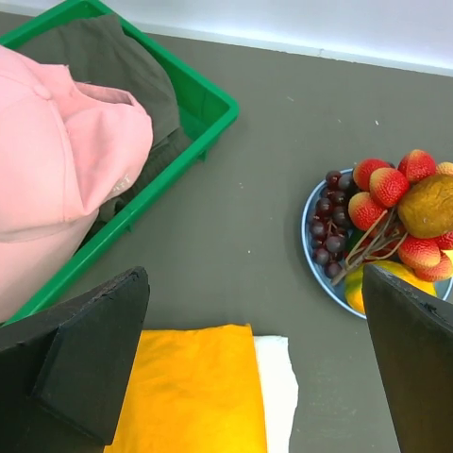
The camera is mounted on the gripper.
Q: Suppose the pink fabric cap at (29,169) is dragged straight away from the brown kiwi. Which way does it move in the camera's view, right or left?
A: left
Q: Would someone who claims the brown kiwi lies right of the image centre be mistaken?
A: no
